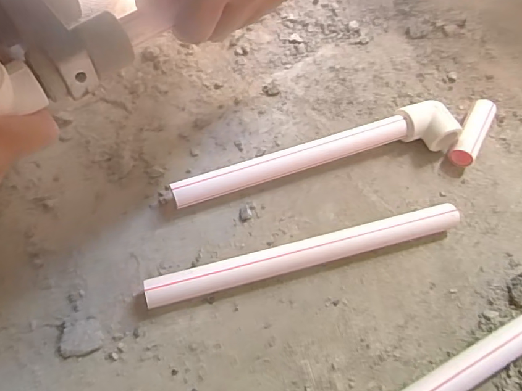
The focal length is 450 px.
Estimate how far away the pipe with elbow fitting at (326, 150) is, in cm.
37.0
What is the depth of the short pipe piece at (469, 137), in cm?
39.6
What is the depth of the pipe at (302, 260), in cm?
34.2
